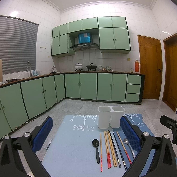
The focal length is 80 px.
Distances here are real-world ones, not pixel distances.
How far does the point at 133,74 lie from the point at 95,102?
120.4 cm

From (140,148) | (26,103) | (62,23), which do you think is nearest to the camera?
(140,148)

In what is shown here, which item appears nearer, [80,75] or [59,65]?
[80,75]

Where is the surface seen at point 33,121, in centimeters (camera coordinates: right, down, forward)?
(-102.4, 60.6, 120.0)

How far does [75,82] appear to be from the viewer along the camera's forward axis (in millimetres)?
2230

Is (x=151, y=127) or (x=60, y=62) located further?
(x=60, y=62)

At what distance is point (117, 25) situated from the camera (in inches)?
63.85

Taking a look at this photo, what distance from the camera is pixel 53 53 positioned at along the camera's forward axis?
233.6cm

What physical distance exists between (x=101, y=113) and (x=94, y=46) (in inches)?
81.97

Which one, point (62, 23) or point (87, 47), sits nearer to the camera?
point (87, 47)

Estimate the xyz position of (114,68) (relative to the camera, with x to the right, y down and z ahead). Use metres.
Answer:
(0.754, -0.588, 2.358)

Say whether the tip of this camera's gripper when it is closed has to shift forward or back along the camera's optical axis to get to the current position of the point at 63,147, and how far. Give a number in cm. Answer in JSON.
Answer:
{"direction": "forward", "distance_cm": 18.3}

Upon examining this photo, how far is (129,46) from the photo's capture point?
1694mm

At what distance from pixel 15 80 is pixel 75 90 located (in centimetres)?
157.8

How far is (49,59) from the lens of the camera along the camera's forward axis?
7.698 ft

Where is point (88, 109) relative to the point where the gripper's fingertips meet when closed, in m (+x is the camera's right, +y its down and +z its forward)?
(0.015, 0.420, 1.630)

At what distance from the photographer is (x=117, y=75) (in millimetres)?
1867

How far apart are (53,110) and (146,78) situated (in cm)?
273.3

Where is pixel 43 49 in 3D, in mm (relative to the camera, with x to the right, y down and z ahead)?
(-1303, -1168, 2030)

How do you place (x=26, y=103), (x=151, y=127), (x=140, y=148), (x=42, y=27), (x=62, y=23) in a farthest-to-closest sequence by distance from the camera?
(x=62, y=23)
(x=42, y=27)
(x=26, y=103)
(x=151, y=127)
(x=140, y=148)

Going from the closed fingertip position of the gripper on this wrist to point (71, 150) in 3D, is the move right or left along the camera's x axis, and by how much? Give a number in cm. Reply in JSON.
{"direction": "left", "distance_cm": 7.4}

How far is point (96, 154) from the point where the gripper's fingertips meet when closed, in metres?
0.281

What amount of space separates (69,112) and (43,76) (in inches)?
35.25

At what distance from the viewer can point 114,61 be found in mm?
2300

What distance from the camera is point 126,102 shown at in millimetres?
1958

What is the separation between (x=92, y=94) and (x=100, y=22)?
6.598 ft

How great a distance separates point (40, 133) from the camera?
0.072m
